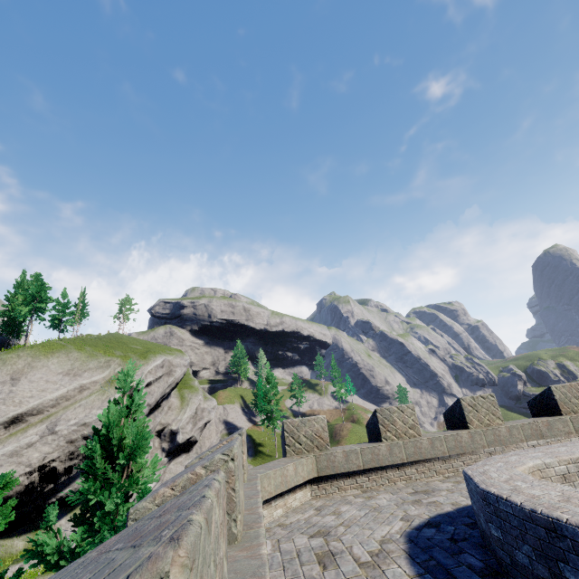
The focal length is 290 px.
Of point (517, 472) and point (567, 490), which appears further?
point (517, 472)

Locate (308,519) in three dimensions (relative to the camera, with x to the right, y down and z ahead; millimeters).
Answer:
(439, 5191, 6527)

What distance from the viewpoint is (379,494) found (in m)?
7.66

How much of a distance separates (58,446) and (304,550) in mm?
34929

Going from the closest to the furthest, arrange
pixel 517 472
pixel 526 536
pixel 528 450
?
pixel 526 536 < pixel 517 472 < pixel 528 450

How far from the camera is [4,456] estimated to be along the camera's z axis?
85.7ft

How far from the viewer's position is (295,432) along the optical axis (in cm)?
877

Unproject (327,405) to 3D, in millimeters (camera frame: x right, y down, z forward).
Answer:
(10326, 31974, 79625)

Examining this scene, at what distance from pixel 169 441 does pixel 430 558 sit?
168 ft

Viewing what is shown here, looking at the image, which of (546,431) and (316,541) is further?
(546,431)

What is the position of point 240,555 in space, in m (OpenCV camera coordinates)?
(-0.51, 2.73, 2.97)

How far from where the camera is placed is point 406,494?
7.39 m

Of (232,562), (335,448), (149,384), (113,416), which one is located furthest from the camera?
(149,384)

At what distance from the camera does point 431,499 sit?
22.4 ft

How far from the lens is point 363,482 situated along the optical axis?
8.26 m

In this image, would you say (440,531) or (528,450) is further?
(528,450)

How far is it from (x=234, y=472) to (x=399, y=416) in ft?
24.3

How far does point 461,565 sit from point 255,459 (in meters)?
55.5

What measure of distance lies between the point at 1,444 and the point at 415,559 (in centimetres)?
3788

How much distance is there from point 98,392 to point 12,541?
46.4 ft

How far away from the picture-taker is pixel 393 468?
8.47 m

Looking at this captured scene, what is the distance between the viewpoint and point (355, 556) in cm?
479

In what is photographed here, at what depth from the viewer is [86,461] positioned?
22.8ft
